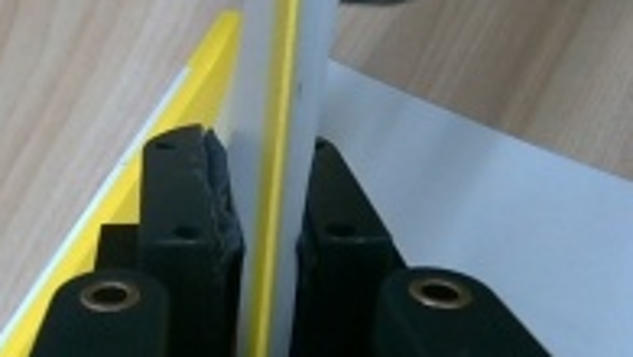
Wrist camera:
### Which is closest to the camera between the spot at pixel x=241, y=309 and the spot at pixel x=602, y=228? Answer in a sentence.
Checking the spot at pixel x=241, y=309 against the spot at pixel x=602, y=228, the one with less depth is the spot at pixel x=241, y=309.

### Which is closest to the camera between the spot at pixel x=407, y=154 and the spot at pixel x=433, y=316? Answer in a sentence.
Checking the spot at pixel x=407, y=154 against the spot at pixel x=433, y=316, the one with less depth is the spot at pixel x=433, y=316.

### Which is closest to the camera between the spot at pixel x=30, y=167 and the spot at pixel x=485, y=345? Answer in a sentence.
Checking the spot at pixel x=30, y=167 against the spot at pixel x=485, y=345, the one with less depth is the spot at pixel x=485, y=345.

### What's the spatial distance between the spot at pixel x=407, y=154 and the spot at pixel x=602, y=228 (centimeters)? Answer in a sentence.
As the crow flies, the spot at pixel x=407, y=154 to the spot at pixel x=602, y=228 is 4.9 cm.

